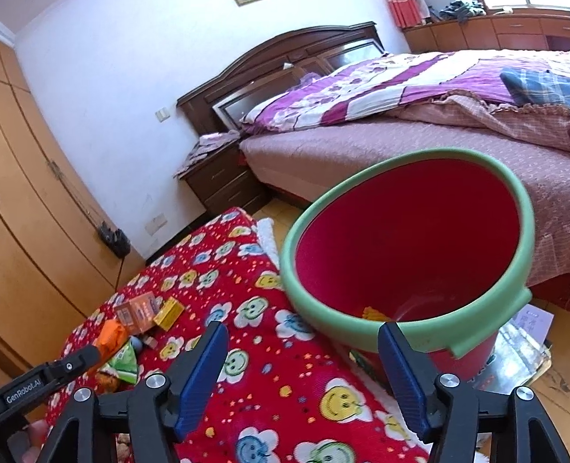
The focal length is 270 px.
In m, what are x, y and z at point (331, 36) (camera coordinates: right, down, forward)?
(0.395, -1.854, 2.092)

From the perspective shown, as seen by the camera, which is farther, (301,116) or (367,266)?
(301,116)

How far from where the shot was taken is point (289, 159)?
1.207 metres

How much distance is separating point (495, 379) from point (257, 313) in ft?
1.101

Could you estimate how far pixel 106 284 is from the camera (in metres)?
1.159

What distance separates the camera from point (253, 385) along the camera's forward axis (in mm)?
192

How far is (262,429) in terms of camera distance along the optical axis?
0.153 metres

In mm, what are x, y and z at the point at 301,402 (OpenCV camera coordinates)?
(9, 114, 158)

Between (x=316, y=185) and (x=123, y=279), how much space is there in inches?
47.16

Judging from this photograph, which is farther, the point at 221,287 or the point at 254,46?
the point at 254,46

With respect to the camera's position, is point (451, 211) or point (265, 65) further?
point (265, 65)

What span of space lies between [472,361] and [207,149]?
1832 millimetres

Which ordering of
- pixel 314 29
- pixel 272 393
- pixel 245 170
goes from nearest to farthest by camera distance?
pixel 272 393 → pixel 245 170 → pixel 314 29

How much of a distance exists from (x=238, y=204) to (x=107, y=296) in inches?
41.40

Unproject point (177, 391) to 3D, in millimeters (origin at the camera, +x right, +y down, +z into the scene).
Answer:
(-33, 46, 67)

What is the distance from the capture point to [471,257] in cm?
30.0

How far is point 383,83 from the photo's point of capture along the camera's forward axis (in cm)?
124.7

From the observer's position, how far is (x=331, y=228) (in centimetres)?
33.5

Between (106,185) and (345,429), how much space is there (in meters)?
2.162

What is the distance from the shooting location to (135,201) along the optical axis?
1.862 meters

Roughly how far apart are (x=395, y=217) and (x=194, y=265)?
30.6 centimetres

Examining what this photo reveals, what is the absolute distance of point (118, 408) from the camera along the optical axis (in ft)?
0.195

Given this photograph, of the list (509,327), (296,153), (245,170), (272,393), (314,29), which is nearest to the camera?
(272,393)
